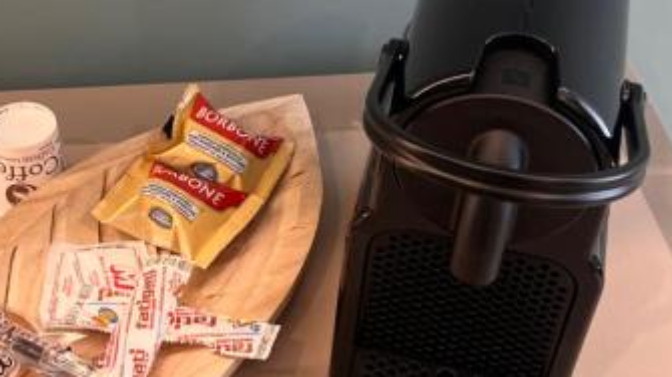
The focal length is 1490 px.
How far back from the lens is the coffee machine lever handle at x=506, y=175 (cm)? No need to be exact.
Around 58 cm

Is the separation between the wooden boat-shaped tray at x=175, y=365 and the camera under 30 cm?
Nope

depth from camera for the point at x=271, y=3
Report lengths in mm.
Around 898 mm

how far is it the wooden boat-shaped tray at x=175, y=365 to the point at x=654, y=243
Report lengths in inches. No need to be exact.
Around 11 in

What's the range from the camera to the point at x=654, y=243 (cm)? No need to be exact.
Around 82 cm

